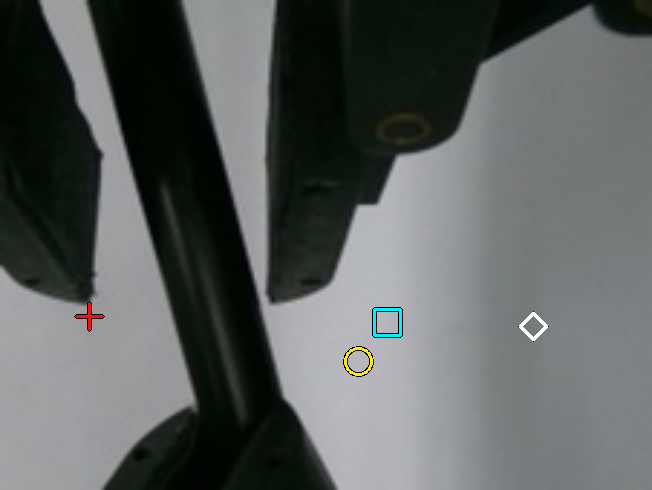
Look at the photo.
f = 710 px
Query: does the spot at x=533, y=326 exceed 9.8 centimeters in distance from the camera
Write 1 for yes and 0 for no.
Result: 1
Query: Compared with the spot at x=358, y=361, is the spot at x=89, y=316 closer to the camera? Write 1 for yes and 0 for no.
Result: 0
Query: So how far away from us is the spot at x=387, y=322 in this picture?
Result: 18.8 centimeters
